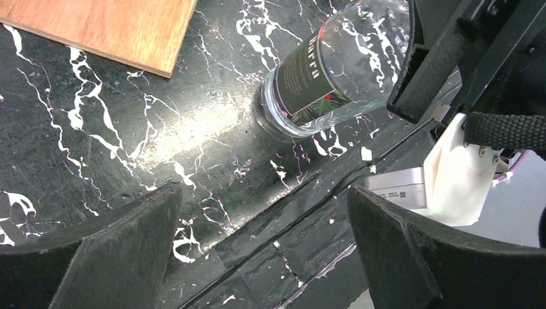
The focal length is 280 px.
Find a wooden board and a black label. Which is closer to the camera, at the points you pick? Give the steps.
Wooden board: at (129, 30), depth: about 29.2 cm
Black label: at (308, 96), depth: about 24.6 cm
Compare the depths: 24.6 < 29.2
Closer to the camera: black label
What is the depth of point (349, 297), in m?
0.34
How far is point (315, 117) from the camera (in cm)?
26.4
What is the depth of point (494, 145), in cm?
13.4
